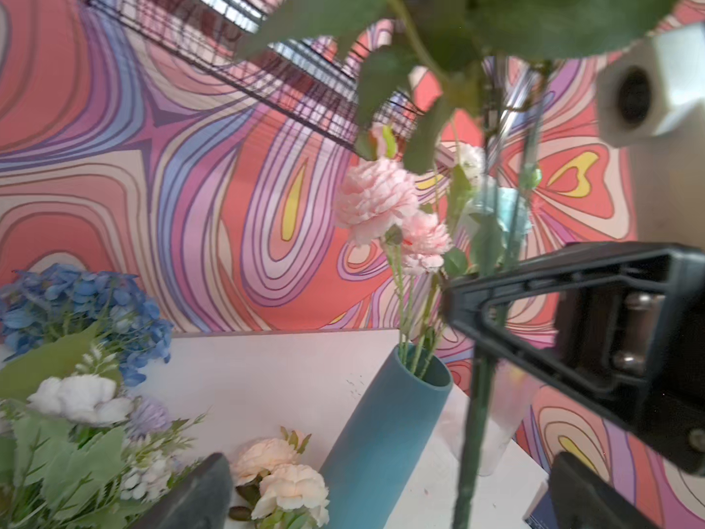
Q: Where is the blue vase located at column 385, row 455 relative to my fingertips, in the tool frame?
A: 3 mm left, 203 mm down, 162 mm forward
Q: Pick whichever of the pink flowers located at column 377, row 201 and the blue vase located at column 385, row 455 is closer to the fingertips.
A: pink flowers
